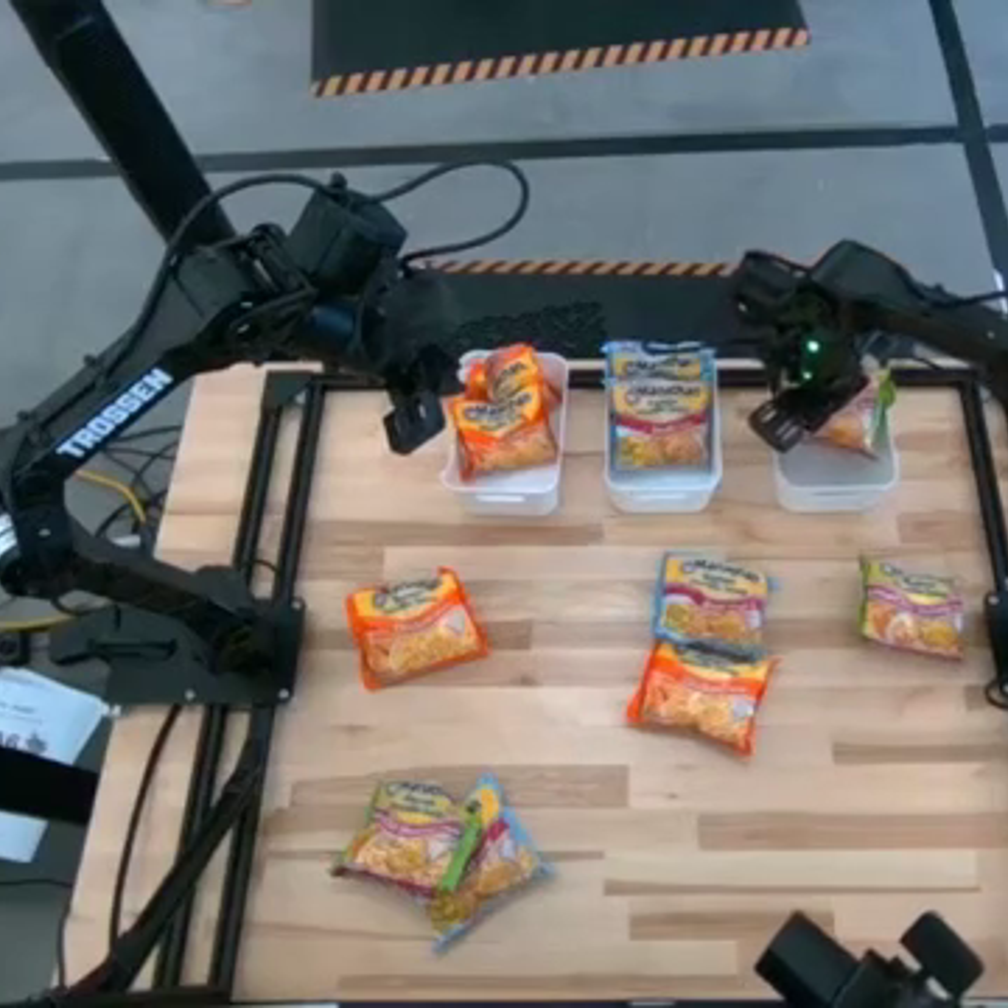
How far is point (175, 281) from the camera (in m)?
0.626
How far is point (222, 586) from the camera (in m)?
0.899
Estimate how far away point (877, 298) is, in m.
0.777
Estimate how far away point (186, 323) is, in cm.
61.5
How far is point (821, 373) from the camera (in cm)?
91.2
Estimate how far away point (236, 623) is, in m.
0.904
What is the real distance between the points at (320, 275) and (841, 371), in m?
0.509
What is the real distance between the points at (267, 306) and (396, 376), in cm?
15.2
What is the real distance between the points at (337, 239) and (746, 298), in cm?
41.0
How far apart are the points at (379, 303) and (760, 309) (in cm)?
37.2
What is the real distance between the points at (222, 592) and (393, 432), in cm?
29.8
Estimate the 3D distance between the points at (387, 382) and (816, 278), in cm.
39.0
